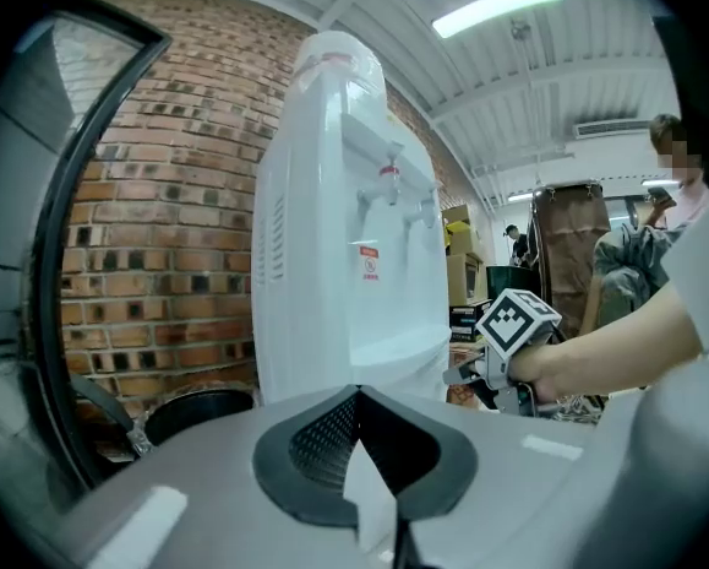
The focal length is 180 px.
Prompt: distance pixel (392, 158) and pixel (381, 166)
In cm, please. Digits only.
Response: 7

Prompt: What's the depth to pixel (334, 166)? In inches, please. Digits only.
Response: 7

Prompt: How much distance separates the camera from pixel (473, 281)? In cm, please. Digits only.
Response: 81

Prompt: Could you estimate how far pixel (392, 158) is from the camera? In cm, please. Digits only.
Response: 20

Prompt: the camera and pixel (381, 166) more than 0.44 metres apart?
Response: nope

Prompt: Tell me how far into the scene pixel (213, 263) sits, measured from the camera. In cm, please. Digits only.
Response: 42

